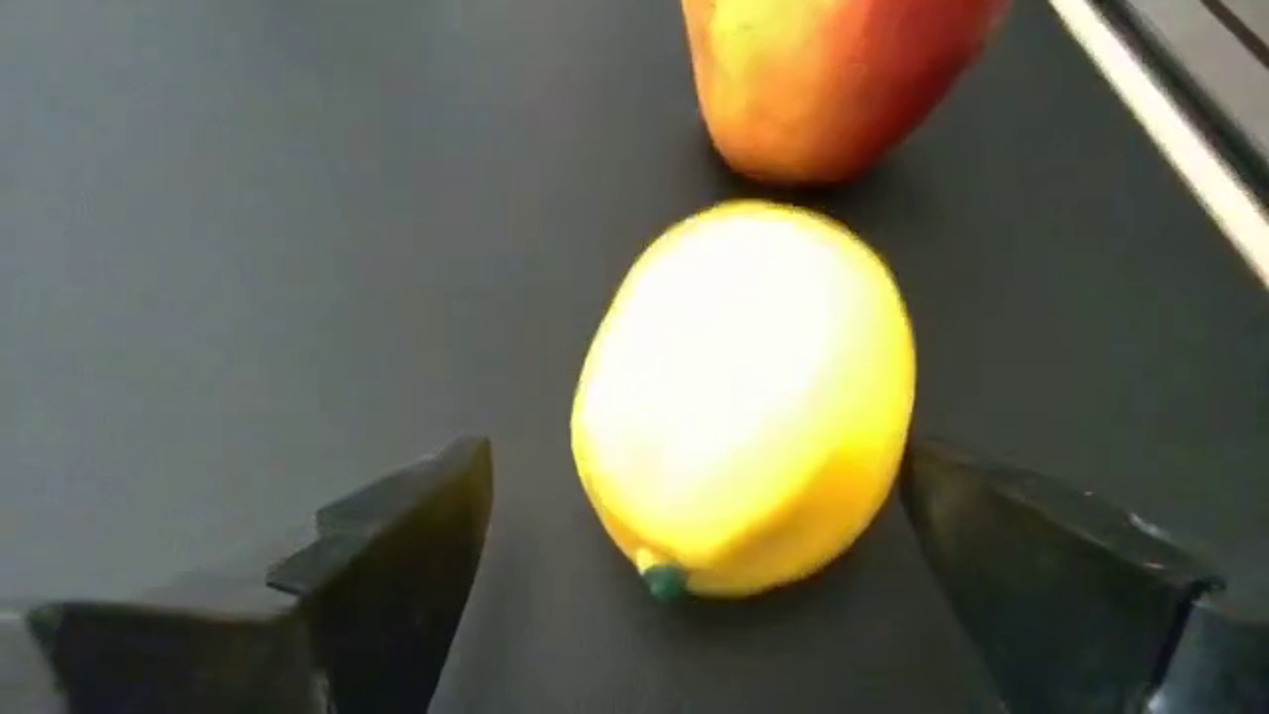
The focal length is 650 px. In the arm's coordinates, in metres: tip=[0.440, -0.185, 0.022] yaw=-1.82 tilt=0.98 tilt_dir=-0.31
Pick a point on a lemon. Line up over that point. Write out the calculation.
Lemon: at (750, 397)
Spot straight below the gripper: (699, 475)
Error right in the picture ≈ 0.003 m
Error up in the picture ≈ 0.001 m
Picture right, in the arm's axes = (cos(yaw), sin(yaw)) = (cos(-1.82), sin(-1.82)) = (-0.247, -0.969)
Picture up, in the arm's axes = (-sin(yaw), cos(yaw)) = (0.969, -0.247)
Move = error right × picture right + error up × picture up = 0.003 × (-0.247, -0.969) + 0.001 × (0.969, -0.247) = (0.000, -0.003) m
New position = tip + move = (0.440, -0.185) + (0.000, -0.003) = (0.440, -0.188) m
Distance to move = √(0.000² + (-0.003)²) = 0.003 m
Lined up already (within 0.02 m)? 0.003 < 0.02, so yes
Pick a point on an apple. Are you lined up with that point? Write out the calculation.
Apple: at (833, 80)
Spot straight below the gripper: (699, 475)
Error right in the picture ≈ 0.027 m
Error up in the picture ≈ 0.077 m
Picture right, in the arm's axes = (cos(yaw), sin(yaw)) = (cos(-1.82), sin(-1.82)) = (-0.247, -0.969)
Picture up, in the arm's axes = (-sin(yaw), cos(yaw)) = (0.969, -0.247)
Move = error right × picture right + error up × picture up = 0.027 × (-0.247, -0.969) + 0.077 × (0.969, -0.247) = (0.068, -0.045) m
New position = tip + move = (0.440, -0.185) + (0.068, -0.045) = (0.508, -0.230) m
Distance to move = √(0.068² + (-0.045)²) = 0.082 m
Lined up (within 0.02 m)? 0.082 ≥ 0.02, so no
